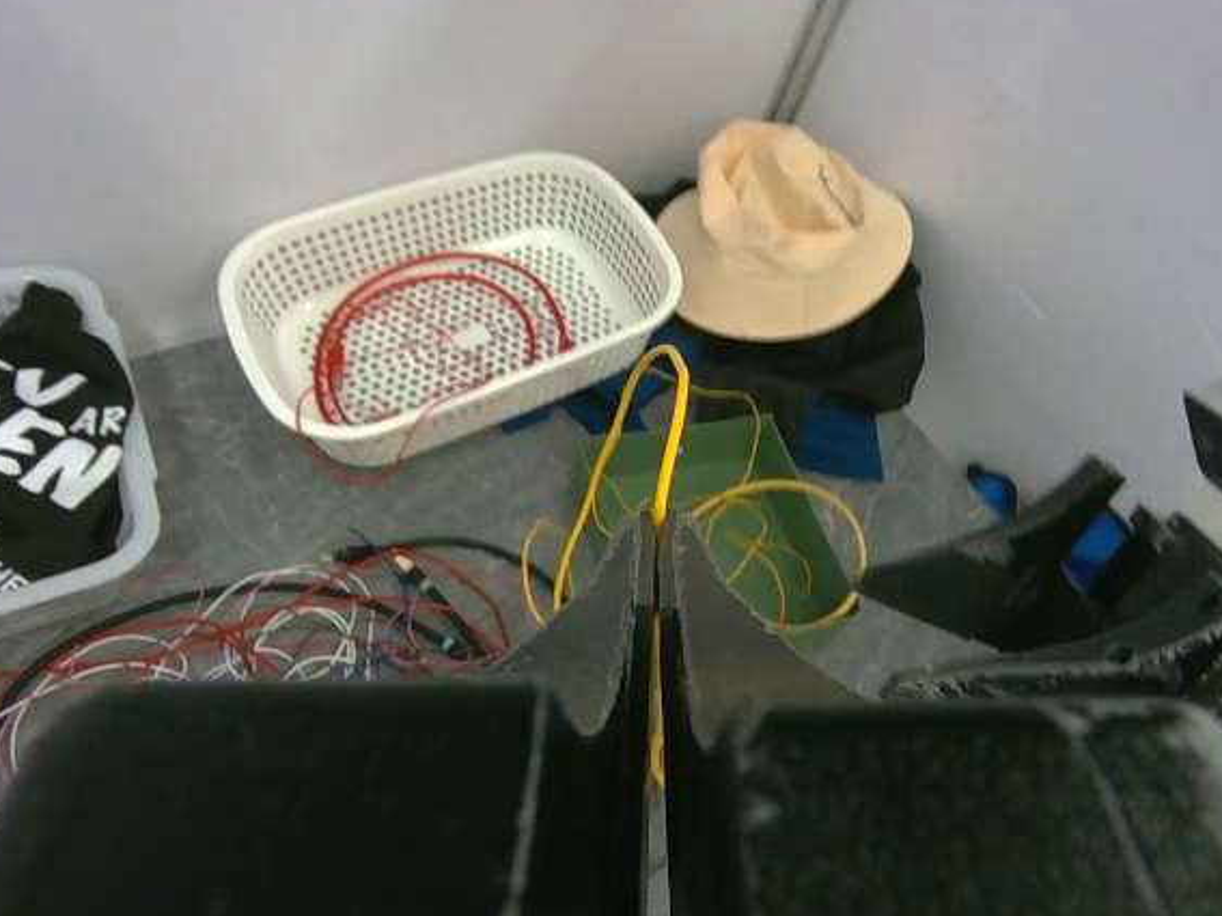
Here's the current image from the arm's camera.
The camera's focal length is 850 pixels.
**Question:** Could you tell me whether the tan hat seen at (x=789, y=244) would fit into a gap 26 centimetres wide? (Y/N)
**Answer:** Y.

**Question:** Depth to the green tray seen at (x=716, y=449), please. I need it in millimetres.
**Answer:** 767 millimetres.

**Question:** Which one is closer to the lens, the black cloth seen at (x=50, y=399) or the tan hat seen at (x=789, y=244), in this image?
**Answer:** The black cloth.

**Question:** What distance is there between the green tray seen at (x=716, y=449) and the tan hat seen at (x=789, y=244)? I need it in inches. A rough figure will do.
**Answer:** 8 inches.

